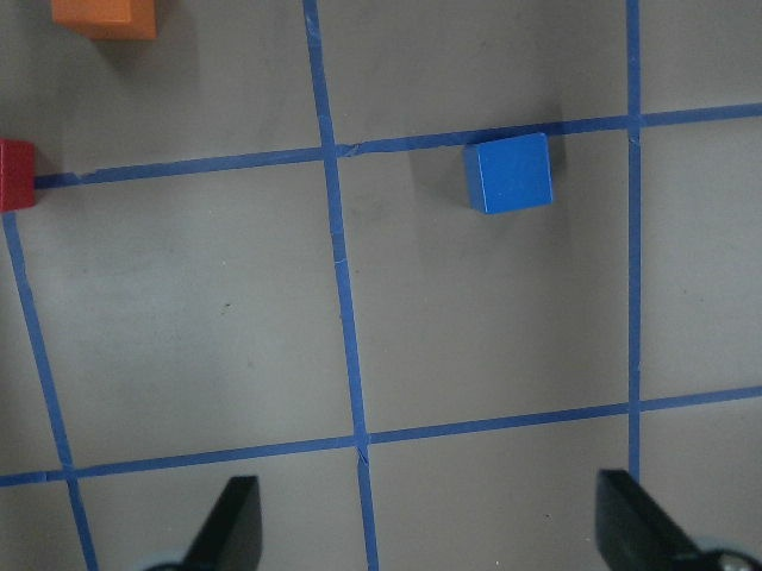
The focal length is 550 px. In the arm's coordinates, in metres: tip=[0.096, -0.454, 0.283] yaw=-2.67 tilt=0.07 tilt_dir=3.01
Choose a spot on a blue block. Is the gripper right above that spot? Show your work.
Blue block: at (506, 169)
Where the gripper would land: (380, 307)
Error right in the image ≈ 0.088 m
Error up in the image ≈ 0.104 m
Image right, in the arm's axes = (cos(yaw), sin(yaw)) = (cos(-2.67), sin(-2.67)) = (-0.891, -0.454)
Image up, in the arm's axes = (-sin(yaw), cos(yaw)) = (0.454, -0.891)
Move = error right × image right + error up × image up = 0.088 × (-0.891, -0.454) + 0.104 × (0.454, -0.891) = (-0.031, -0.133) m
Target = tip + move = (0.096, -0.454) + (-0.031, -0.133) = (0.065, -0.587) m
Distance to move = √((-0.031)² + (-0.133)²) = 0.137 m
Lined up (within 0.02 m)? 0.137 ≥ 0.02, so no
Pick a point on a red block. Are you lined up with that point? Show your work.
Red block: at (17, 154)
Where the gripper would land: (380, 307)
Error right in the image ≈ -0.249 m
Error up in the image ≈ 0.124 m
Image right, in the arm's axes = (cos(yaw), sin(yaw)) = (cos(-2.67), sin(-2.67)) = (-0.891, -0.454)
Image up, in the arm's axes = (-sin(yaw), cos(yaw)) = (0.454, -0.891)
Move = error right × image right + error up × image up = -0.249 × (-0.891, -0.454) + 0.124 × (0.454, -0.891) = (0.278, 0.003) m
Target = tip + move = (0.096, -0.454) + (0.278, 0.003) = (0.374, -0.451) m
Distance to move = √(0.278² + 0.003²) = 0.278 m
Lined up (within 0.02 m)? 0.278 ≥ 0.02, so no
